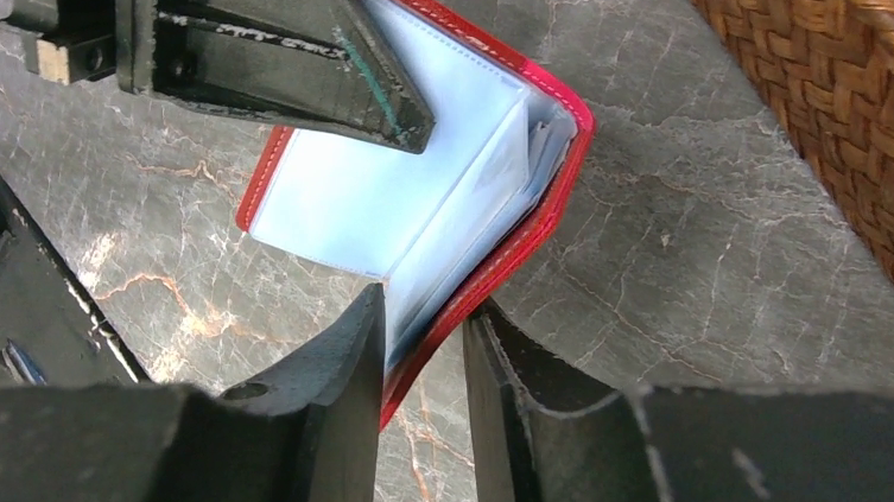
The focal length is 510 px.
If a hook dragged the basket at pixel 800,11 horizontally until it reached the nearer side edge of the picture, would it move left or right?
a. right
b. left
Answer:
a.
Sliding the camera sideways to centre the basket at pixel 800,11, which way should it move, right or left?
a. left
b. right
Answer:
b.
